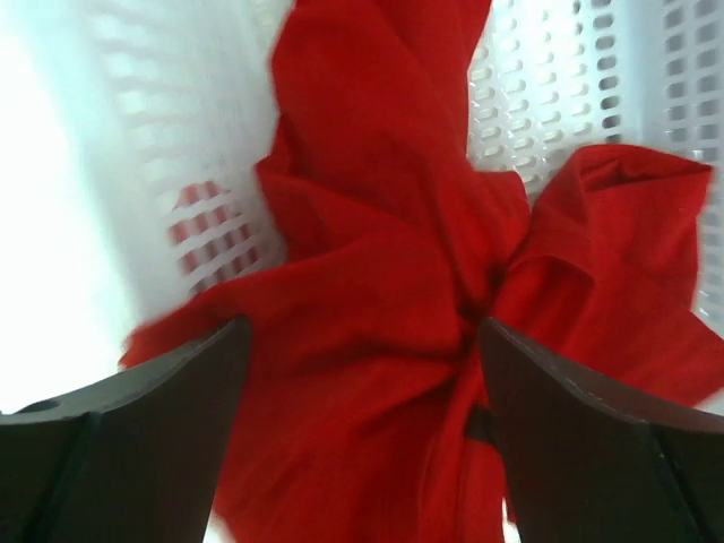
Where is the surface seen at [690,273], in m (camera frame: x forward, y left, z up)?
(0.204, -0.152, 0.002)

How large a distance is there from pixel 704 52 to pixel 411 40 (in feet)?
0.404

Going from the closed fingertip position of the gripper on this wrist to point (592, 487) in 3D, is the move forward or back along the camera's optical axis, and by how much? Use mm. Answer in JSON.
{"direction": "back", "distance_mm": 74}

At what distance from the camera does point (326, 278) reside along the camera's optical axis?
16.5 cm

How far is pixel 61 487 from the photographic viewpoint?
60 millimetres

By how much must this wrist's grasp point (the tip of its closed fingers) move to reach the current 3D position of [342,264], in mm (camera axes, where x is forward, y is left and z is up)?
(18, 7, 23)

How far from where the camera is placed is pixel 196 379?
0.339 ft

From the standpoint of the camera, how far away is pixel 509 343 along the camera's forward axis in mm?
119

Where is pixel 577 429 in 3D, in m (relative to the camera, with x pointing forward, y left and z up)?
(0.081, -0.039, -0.028)

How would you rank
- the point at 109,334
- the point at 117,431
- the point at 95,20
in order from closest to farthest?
the point at 117,431 → the point at 95,20 → the point at 109,334

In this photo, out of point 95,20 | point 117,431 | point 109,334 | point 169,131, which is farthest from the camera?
point 109,334

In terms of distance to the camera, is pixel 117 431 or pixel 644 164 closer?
pixel 117 431

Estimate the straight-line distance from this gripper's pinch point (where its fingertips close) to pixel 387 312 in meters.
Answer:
0.030

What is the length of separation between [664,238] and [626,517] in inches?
6.82

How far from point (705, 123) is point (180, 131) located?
0.737 ft

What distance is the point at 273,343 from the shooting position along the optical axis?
0.163 m

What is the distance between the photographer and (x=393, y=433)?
18.9 centimetres

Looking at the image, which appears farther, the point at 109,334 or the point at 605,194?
the point at 109,334

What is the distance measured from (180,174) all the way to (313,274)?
72mm

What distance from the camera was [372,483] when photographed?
0.184 meters

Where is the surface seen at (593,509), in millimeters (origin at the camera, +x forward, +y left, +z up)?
(75, -40, -40)

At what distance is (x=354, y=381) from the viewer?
0.173 meters

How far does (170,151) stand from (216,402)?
109mm

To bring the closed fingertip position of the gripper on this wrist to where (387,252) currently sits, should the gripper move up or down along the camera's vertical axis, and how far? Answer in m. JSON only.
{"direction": "up", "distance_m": 0.027}

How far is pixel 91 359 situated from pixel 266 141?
0.528ft

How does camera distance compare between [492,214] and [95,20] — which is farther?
[492,214]

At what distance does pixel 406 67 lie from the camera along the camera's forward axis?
0.169 metres
